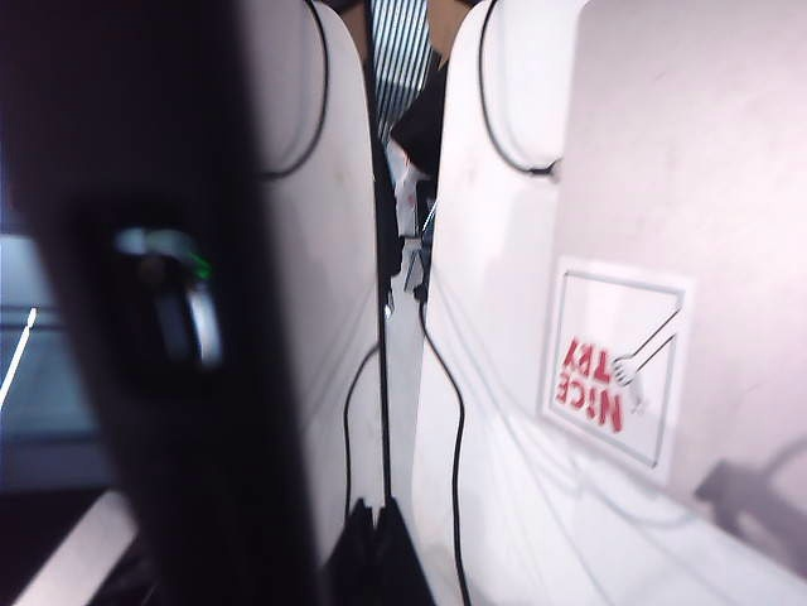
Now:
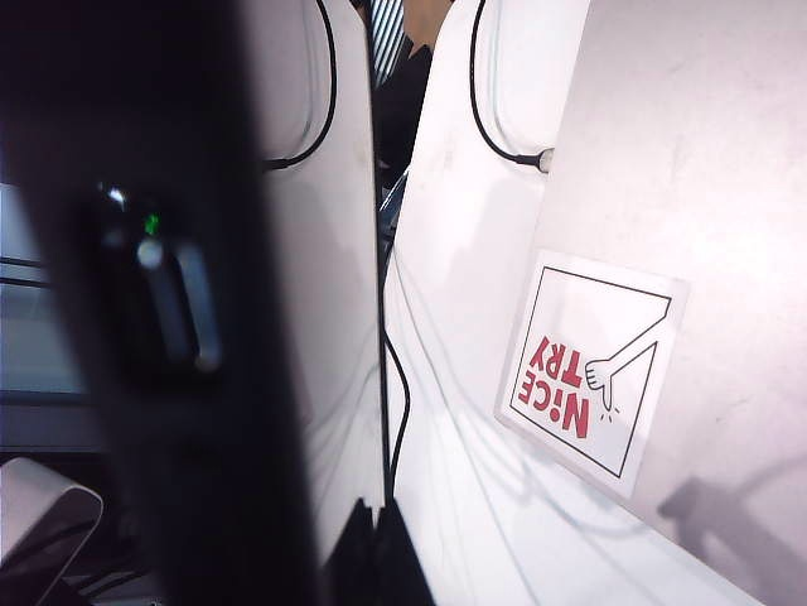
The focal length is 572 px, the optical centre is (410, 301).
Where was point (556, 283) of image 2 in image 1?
[579, 286]
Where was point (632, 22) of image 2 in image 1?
[617, 33]
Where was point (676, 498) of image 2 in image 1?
[709, 481]
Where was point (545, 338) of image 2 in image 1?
[574, 340]
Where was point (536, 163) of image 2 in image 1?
[548, 174]
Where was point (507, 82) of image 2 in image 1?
[516, 97]
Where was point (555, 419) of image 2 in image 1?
[592, 416]
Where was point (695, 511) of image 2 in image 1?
[728, 493]
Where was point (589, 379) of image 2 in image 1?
[617, 376]
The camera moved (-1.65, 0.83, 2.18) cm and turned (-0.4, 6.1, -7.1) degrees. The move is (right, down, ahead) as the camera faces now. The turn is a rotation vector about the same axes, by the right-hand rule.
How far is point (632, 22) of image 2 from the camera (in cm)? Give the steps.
Same point in image 1: (617, 33)
Lens distortion: small
Corrected for the turn = (617, 33) rotated by (0.4, -6.1, 7.1) degrees = (581, 61)
Shift in x = 581 - 632 = -51 px
Pixels from centre = 581 - 410 = 171 px
Depth = (focal length × move right - pixels from centre × move ahead) / shift = (572 × (-1.65) - 171 × 2.18) / (-51) = (-943.8 - 372.78) / (-51) = -1316.58 / (-51) = 25.8 cm
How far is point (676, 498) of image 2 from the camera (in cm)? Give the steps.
Same point in image 1: (709, 481)
Lens distortion: small
Corrected for the turn = (709, 481) rotated by (0.4, -6.1, 7.1) degrees = (612, 499)
Shift in x = 612 - 676 = -64 px
Pixels from centre = 612 - 410 = 202 px
Depth = (focal length × move right - pixels from centre × move ahead) / shift = (572 × (-1.65) - 202 × 2.18) / (-64) = (-943.8 - 440.36) / (-64) = -1384.16 / (-64) = 21.6 cm
